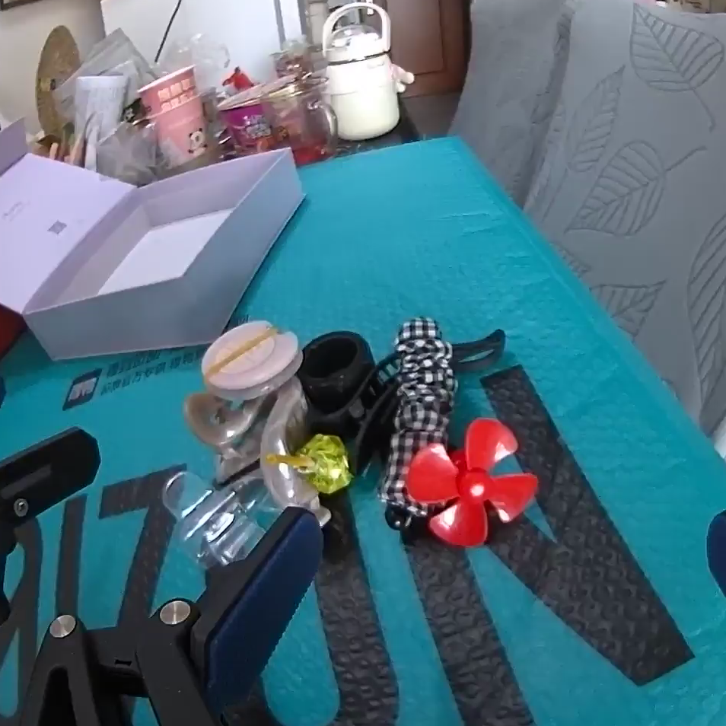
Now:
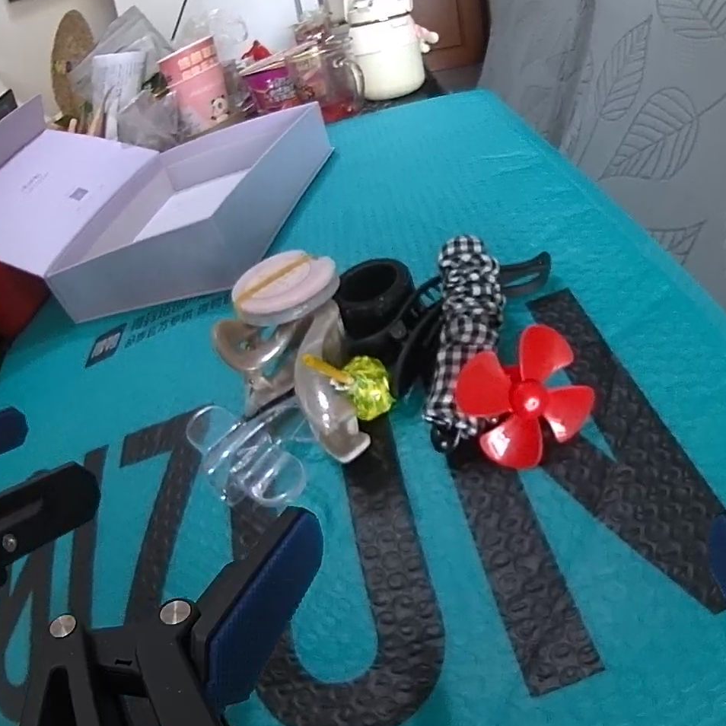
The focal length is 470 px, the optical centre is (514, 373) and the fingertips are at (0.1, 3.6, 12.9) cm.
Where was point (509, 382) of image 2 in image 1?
[456, 470]
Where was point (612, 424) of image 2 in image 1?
[555, 506]
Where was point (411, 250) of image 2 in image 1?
[374, 316]
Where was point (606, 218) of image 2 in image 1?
[563, 290]
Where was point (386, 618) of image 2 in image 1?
[346, 677]
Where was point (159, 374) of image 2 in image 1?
[134, 427]
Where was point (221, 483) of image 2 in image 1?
[196, 548]
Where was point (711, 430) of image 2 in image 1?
[647, 514]
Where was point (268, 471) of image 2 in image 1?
[237, 538]
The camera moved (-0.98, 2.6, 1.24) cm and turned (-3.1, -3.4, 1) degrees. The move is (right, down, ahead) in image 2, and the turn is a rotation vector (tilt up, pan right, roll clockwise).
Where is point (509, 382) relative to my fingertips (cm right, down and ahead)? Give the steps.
Match in image 1: (456, 470)
Lens distortion: small
With the camera's turn undone = (456, 470) rotated by (3.1, 3.4, -1) degrees = (486, 444)
Disparity in y = 444 − 382 = 62 px
Pixels from centre = 444 − 373 = 71 px
Depth = (focal length × move down − pixels from centre × move ahead) ÷ disparity = (470 × 2.6 − 71 × 1.24) ÷ 62 = (1222 − 88.04) ÷ 62 = 1133.96 ÷ 62 = 18.3 cm
Right of the camera = (x − centre x) × depth ÷ focal length = (509 − 514) × 18.3 ÷ 470 = -0.2 cm
Down from the camera = (y − centre y) × depth ÷ focal length = (382 − 373) × 18.3 ÷ 470 = 0.4 cm
Offset = (right, down, depth) − fingertips = (-0.2, 0.4, 18.3) − (0.1, 3.6, 12.9) = (-0.3, -3.2, 5.4) cm
Is that point where the fingertips would close? no
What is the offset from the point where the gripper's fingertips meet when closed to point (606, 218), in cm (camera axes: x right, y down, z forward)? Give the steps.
Match in image 1: (563, 290)
Lens distortion: too large to triangulate
Depth by eye ≈ 27.5 cm
Right of the camera ≈ 5.6 cm
Down from the camera ≈ -9.5 cm
Offset = (right, down, depth) − fingertips = (5.6, -9.5, 27.5) − (0.1, 3.6, 12.9) = (5.5, -13.1, 14.6) cm
Is that point where the fingertips would close? no
